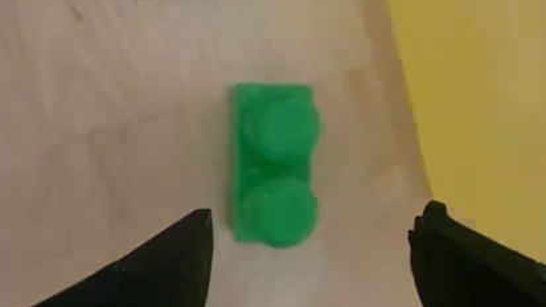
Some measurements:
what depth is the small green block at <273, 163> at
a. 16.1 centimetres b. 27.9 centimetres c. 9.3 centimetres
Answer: a
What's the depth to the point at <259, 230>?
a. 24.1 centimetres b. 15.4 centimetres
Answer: b
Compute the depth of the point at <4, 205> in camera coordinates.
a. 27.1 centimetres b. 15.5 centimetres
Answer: b
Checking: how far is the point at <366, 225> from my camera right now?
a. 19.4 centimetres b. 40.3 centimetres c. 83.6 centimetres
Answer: a
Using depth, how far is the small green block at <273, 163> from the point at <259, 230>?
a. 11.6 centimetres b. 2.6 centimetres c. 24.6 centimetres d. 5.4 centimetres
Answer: b
